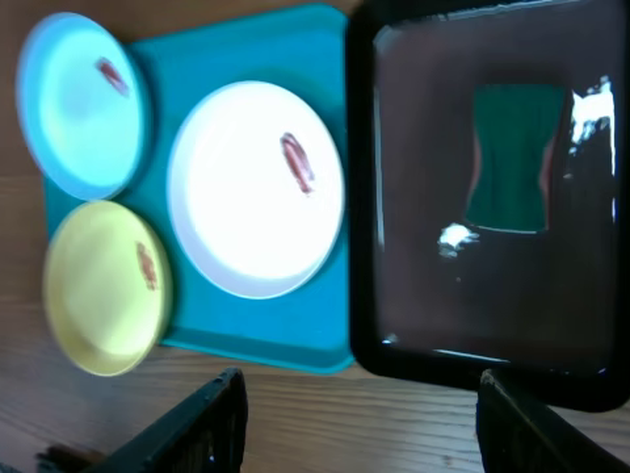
forward TCP travel left to the tray at (277, 46): 0.329 metres
the tray at (277, 46) lateral displacement from the gripper axis: 0.073 metres left
approach-axis distance from the fingertips to the white plate at (256, 210): 0.287 metres
